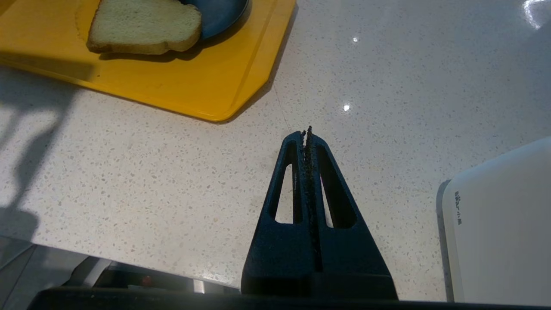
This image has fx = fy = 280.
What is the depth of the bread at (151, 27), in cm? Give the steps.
Physical span ≈ 13.0 cm
Endpoints: (91, 27), (200, 27)
Span in pixels = 200 − 91 = 109 px
Depth = focal length × physical span ÷ span in pixels = 280 × 13.0 ÷ 109 = 33.4 cm
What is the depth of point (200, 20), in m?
0.371
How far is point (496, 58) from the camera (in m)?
0.401
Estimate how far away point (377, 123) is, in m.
0.345
